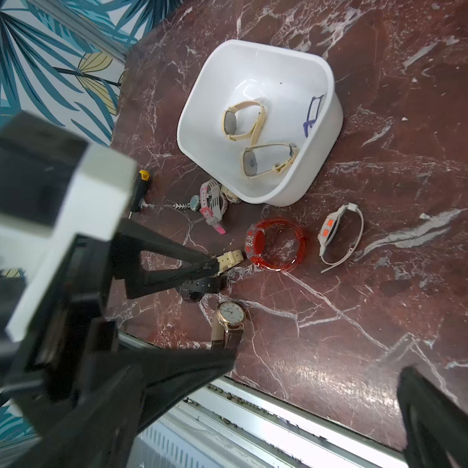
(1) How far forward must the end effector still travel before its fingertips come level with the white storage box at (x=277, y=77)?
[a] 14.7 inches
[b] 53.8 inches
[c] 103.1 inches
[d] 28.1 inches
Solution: a
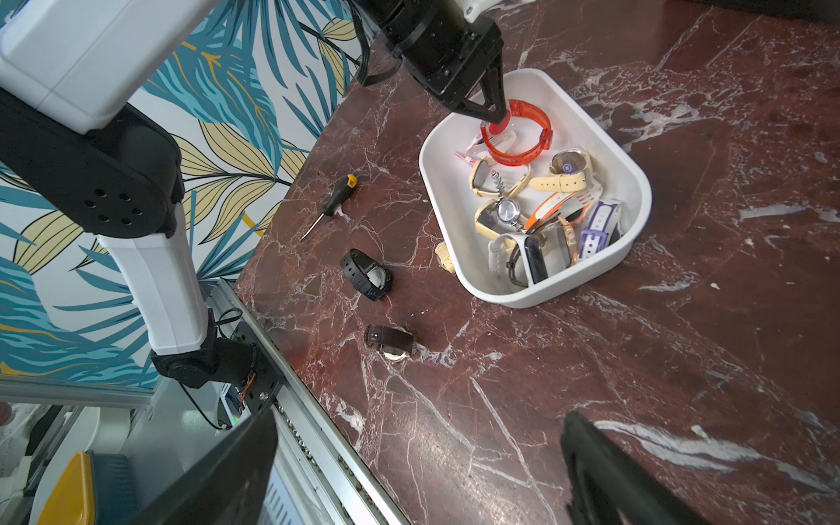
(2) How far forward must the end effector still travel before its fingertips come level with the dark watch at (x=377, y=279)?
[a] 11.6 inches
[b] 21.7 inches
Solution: a
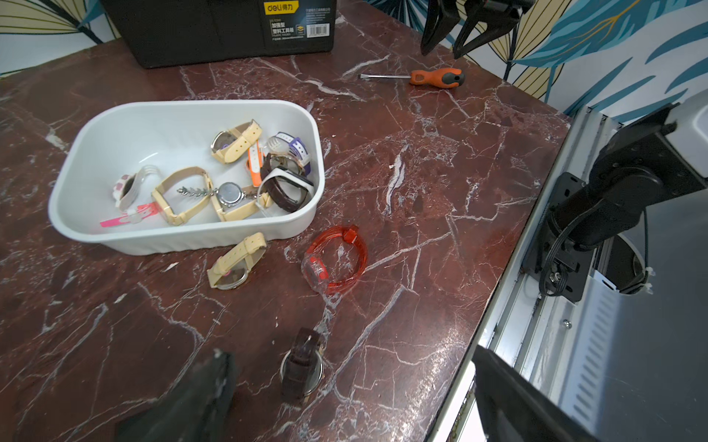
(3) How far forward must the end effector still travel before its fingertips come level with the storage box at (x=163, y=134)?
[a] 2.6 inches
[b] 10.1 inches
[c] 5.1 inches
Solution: b
